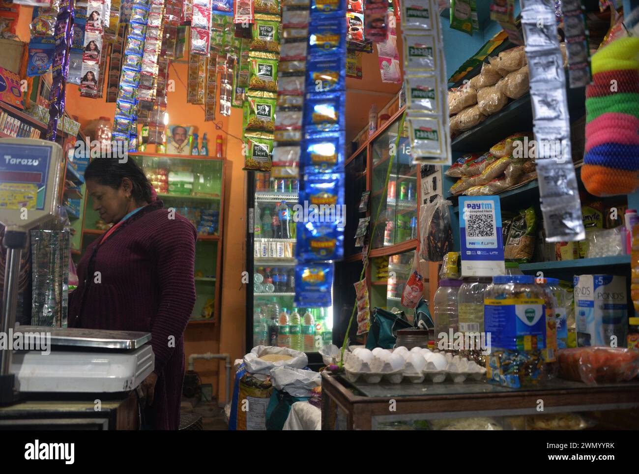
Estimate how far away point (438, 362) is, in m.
1.306
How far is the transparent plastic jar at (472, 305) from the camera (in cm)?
161.8
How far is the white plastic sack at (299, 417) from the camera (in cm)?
247.3
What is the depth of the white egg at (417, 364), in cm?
130.2
